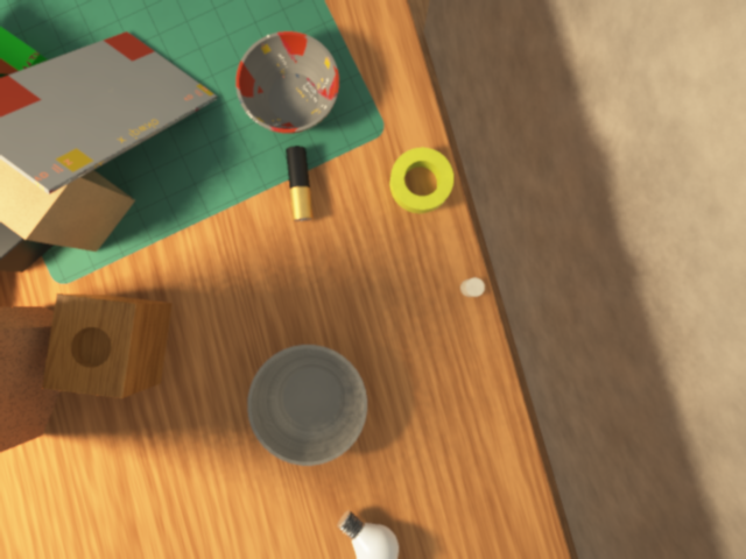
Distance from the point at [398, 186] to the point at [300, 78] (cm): 14
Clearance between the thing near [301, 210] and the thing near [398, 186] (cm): 7
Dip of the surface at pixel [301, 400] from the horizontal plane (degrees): 0
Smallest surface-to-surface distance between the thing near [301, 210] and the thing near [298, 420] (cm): 11
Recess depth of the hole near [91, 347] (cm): 1
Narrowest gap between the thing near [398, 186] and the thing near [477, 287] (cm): 7
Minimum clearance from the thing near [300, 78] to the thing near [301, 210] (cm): 1
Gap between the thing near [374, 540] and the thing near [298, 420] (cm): 5
